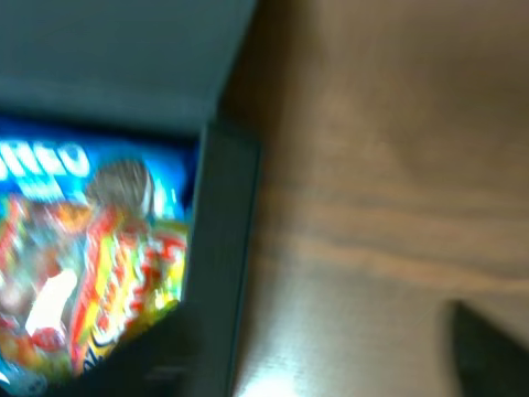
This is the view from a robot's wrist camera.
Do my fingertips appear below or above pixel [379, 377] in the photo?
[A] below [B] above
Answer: [B]
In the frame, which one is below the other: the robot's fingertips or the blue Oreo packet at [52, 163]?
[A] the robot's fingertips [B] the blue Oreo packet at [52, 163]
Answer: [A]
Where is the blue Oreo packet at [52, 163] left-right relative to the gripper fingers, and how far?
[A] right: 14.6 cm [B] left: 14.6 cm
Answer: [B]
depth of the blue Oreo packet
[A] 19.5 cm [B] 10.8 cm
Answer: [A]
